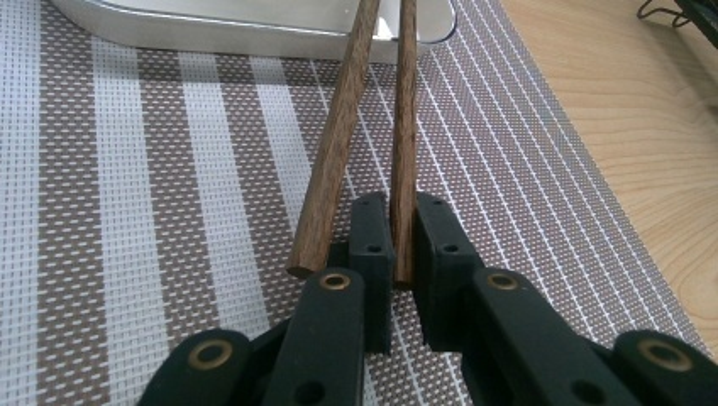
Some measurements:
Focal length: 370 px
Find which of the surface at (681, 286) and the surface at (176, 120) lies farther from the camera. the surface at (681, 286)
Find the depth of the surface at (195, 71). approximately 117 millimetres
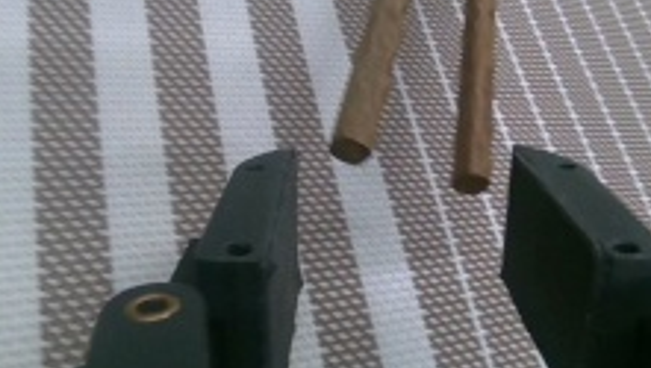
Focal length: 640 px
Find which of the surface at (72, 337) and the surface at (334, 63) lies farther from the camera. the surface at (334, 63)
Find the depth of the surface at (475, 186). approximately 96 millimetres
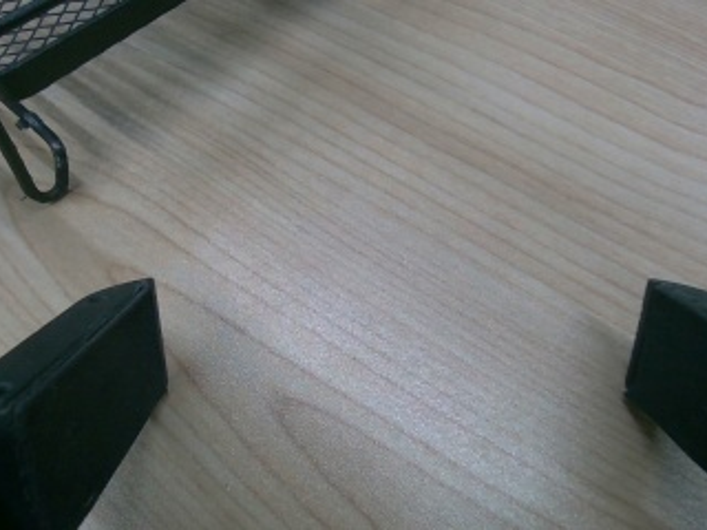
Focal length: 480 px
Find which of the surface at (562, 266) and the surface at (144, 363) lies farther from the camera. the surface at (562, 266)
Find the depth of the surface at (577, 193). approximately 116 millimetres
